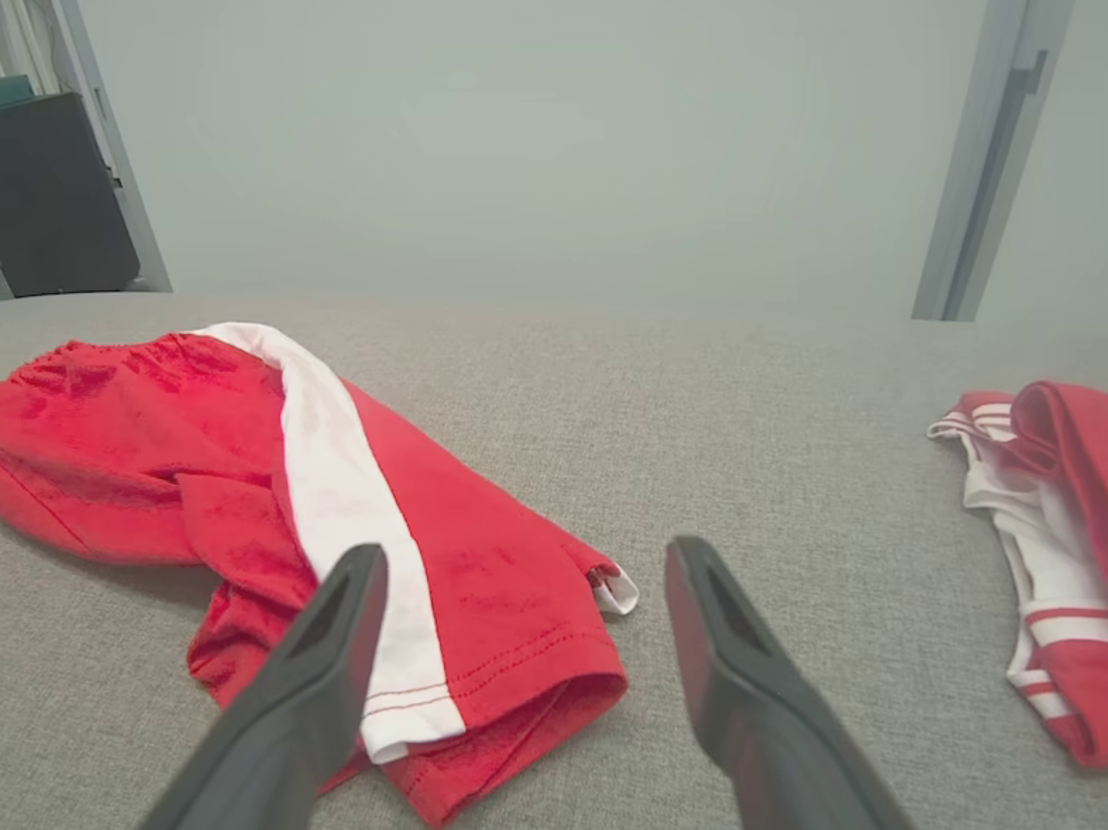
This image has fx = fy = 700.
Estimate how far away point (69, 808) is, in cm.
21.8
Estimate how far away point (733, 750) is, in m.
0.08
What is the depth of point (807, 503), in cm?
28.7
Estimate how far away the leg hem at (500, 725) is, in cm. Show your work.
True size ≈ 7.1 cm
Edges: (405, 794), (612, 645)
Apparent size = √((612 − 405)² + (794 − 645)²) = 255 px
Depth = focal length × true size / apparent size = 700 × 7.1 / 255 = 19.5 cm
